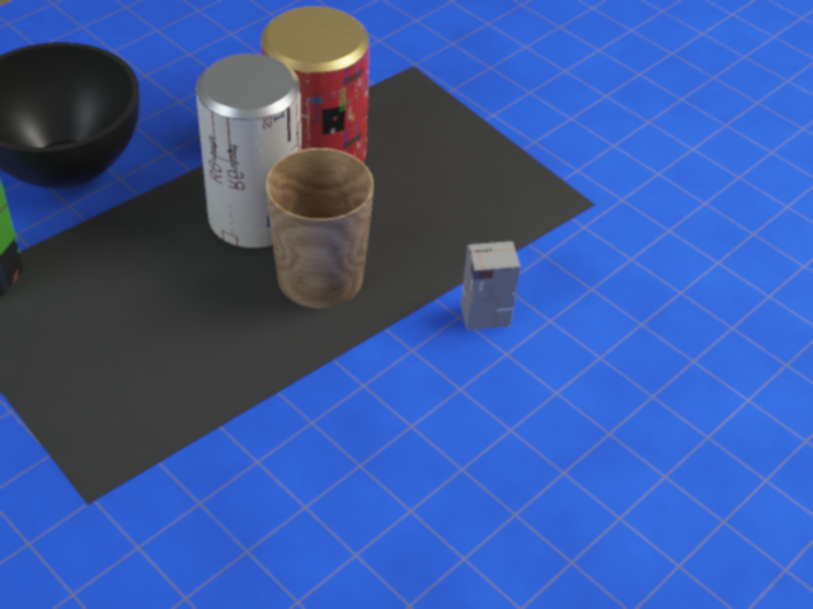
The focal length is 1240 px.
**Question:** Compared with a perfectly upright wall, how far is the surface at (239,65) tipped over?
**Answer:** Roughly 90°

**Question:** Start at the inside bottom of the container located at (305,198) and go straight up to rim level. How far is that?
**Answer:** Roughly 8.3 cm

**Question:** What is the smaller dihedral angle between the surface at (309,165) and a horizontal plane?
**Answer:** Roughly 88°

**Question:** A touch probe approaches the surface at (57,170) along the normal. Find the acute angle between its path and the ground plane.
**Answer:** Roughly 16°

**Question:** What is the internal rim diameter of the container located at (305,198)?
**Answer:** Roughly 6.5 cm

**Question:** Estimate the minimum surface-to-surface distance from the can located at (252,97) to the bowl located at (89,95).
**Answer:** Roughly 5.9 cm

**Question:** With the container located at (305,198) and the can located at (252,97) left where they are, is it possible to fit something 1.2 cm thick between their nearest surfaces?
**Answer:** No

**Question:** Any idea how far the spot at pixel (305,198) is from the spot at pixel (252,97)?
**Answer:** Roughly 8.4 cm

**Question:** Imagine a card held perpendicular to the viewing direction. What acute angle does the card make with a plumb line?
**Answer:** Roughly 48°

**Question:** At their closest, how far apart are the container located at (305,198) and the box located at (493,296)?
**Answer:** Roughly 6.5 cm

